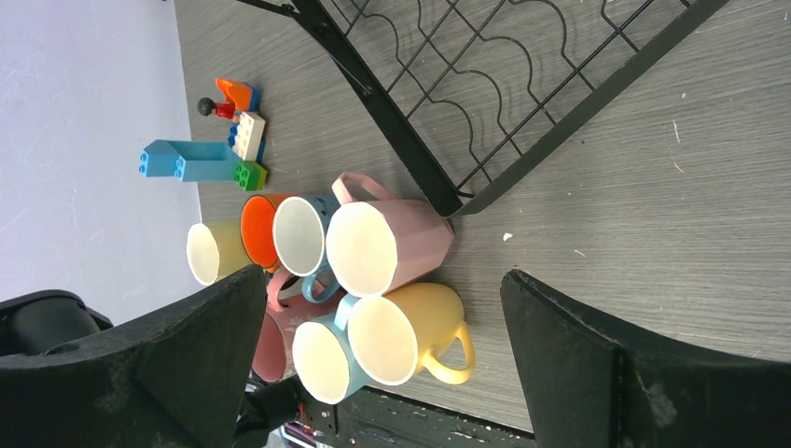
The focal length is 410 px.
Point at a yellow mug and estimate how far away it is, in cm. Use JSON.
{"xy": [408, 324], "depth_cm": 33.6}
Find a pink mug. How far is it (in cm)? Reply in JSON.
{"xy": [388, 232], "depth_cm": 32.6}
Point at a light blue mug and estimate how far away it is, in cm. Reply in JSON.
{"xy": [306, 210], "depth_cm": 41.3}
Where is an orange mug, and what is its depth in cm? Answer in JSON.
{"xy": [259, 209], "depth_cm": 49.3}
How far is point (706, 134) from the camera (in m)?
0.28
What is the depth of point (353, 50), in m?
0.43
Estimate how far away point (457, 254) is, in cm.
41.6
